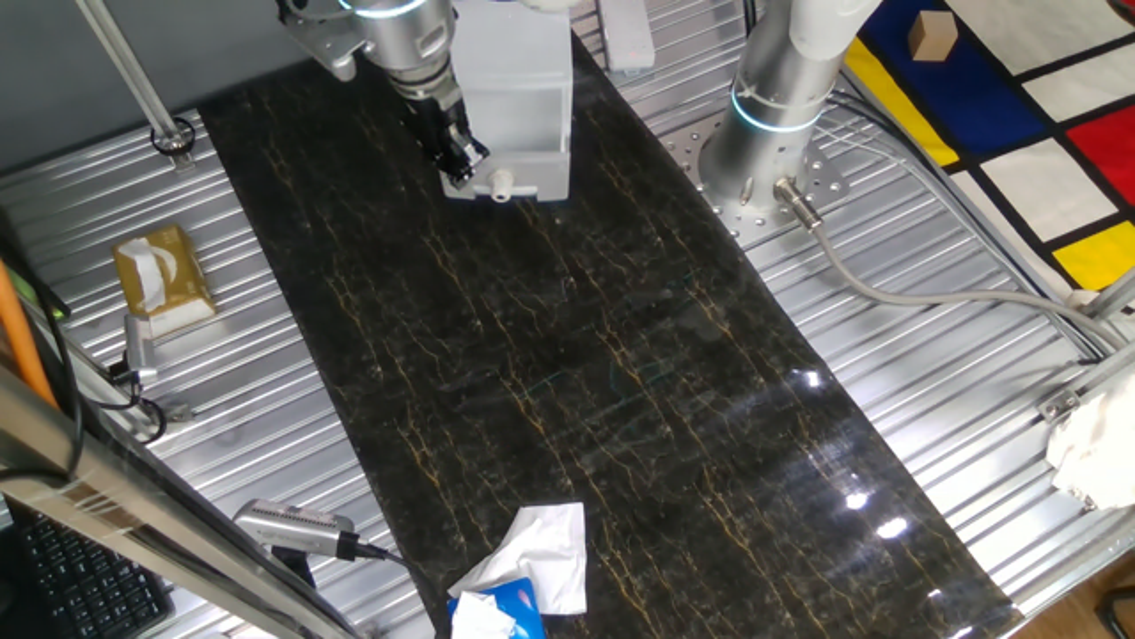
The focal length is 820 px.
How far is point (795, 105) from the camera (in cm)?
103.8
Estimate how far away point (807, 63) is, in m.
0.97
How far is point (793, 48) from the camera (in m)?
0.96
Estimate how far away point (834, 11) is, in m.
0.90
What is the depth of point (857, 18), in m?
0.92
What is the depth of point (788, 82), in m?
1.01
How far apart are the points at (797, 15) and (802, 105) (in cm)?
15.2
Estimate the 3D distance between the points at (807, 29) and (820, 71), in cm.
8.3
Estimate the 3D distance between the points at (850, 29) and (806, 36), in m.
0.05
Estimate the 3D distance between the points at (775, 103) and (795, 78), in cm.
4.9
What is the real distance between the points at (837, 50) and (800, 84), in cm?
5.8
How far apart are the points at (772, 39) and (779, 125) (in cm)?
12.9
